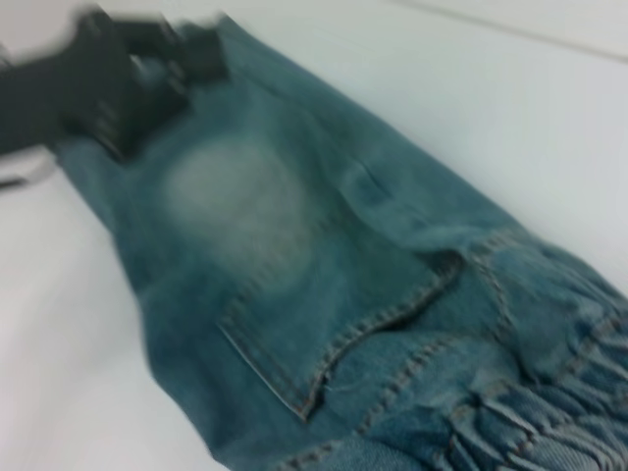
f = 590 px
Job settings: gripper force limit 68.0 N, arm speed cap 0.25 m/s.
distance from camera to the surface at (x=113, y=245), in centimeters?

44.1cm

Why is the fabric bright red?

It isn't red; it's blue denim.

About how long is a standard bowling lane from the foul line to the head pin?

It is 60 feet, or about 18.3 metres, from the foul line to the head pin.

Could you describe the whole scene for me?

A piece of blue denim clothing with a stitched pocket and a gathered, elastic-looking edge is spread on a plain white surface. A blurry dark gripper reaches in from the upper left, over the far end of the fabric.

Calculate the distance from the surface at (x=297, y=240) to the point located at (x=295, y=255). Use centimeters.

1.0cm

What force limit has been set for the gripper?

The gripper force limit is set to 68.0 N.

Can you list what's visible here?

A denim garment, a dark gripper, a white surface.

